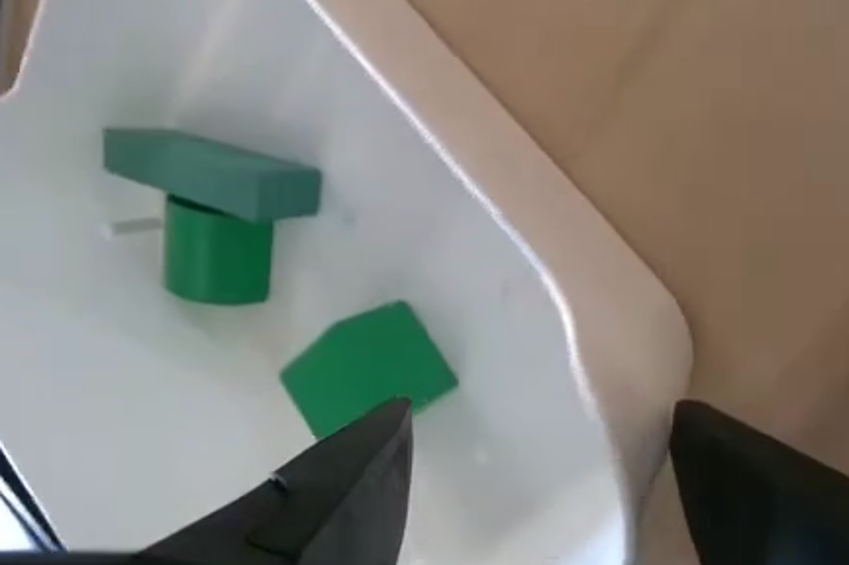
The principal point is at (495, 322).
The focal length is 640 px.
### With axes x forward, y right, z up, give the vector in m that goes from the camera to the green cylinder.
0.200, -0.087, 0.024

